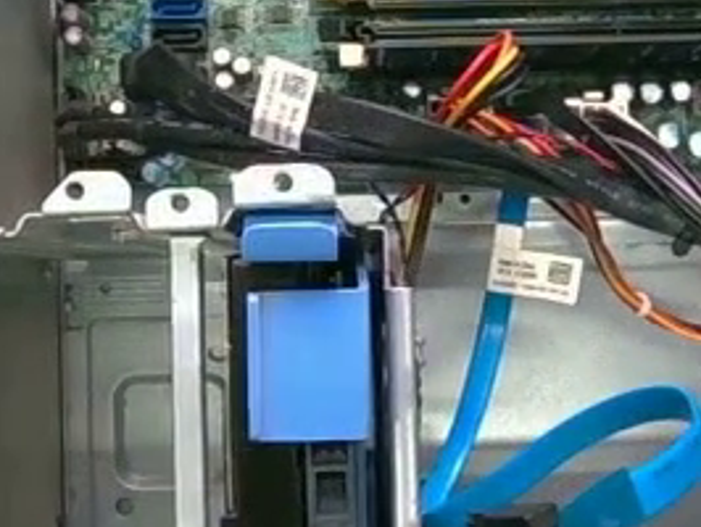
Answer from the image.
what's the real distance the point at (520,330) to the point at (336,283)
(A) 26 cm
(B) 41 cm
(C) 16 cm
C
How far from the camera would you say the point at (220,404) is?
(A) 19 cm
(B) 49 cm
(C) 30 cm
A
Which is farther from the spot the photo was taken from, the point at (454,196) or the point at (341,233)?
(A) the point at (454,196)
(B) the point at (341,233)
A
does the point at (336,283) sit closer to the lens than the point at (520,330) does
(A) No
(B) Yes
B
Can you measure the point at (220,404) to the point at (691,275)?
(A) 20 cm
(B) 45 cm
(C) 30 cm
A
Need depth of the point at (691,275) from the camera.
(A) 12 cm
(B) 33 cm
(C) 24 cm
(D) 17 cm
B
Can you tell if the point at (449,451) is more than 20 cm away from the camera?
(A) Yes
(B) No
A
